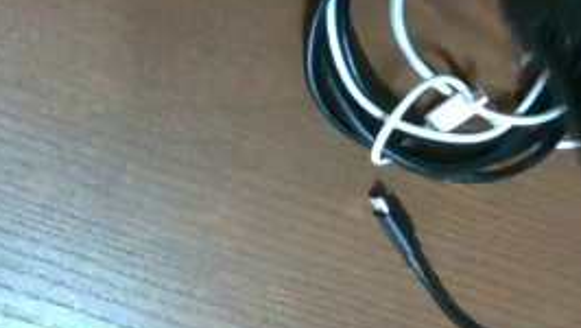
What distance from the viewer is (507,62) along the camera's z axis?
10.78 inches

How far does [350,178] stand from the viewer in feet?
0.871

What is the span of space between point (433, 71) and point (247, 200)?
0.083 m

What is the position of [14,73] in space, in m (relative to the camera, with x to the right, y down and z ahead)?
(-0.091, -0.030, 0.230)

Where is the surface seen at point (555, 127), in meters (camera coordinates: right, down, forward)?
(0.101, -0.014, 0.274)

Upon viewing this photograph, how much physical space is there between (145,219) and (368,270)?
0.283 feet

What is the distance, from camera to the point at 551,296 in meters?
0.296

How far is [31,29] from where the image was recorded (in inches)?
9.02

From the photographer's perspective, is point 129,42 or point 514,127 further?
point 514,127

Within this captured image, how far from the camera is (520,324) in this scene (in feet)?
0.966

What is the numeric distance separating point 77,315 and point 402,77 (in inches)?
5.70

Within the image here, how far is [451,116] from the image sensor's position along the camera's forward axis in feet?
0.858

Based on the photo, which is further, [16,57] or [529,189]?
[529,189]

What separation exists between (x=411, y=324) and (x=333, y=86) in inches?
3.93

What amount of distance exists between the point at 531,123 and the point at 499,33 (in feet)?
0.119

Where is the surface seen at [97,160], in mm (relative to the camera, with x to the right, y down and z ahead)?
(-66, -1, 242)

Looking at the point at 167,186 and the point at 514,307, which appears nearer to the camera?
the point at 167,186

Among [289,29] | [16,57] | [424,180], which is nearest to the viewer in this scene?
[16,57]

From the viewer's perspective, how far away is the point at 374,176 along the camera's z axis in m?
0.268

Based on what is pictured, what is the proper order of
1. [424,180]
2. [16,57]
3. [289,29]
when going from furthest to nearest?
[424,180] > [289,29] > [16,57]

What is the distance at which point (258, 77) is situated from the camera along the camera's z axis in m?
0.251

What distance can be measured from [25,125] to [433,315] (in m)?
0.169

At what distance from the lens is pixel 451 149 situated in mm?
269
